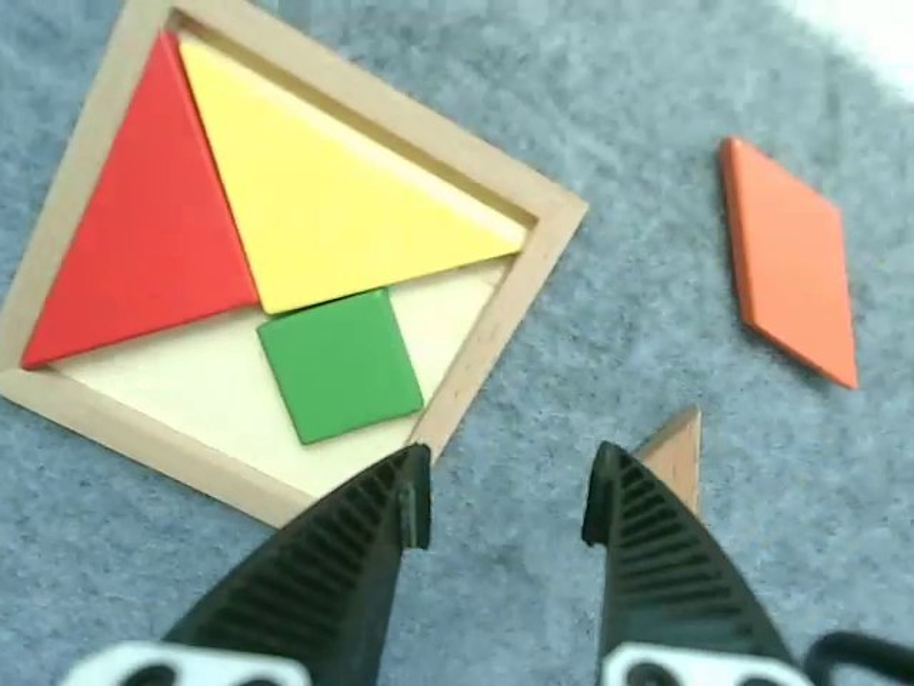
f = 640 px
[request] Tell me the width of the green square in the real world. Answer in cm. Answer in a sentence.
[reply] It measures about 3.6 cm.
